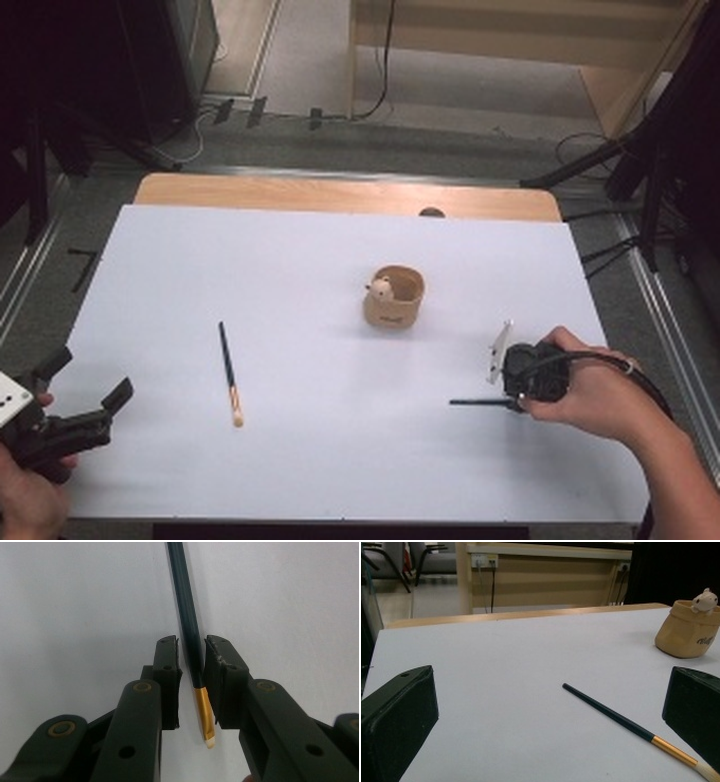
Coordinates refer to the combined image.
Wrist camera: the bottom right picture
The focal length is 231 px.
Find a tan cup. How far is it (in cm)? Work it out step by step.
Pixel: (688, 630)
Opposite edges: (669, 611), (714, 636)
Apparent span = sqrt((714 - 669)**2 + (636 - 611)**2) = 51 px
Real span ~ 7.7 cm
Distance = focal length * real span / apparent span = 231 * 7.7 / 51 = 34.9 cm
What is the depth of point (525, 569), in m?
1.637
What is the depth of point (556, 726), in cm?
21.9
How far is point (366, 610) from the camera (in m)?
1.226
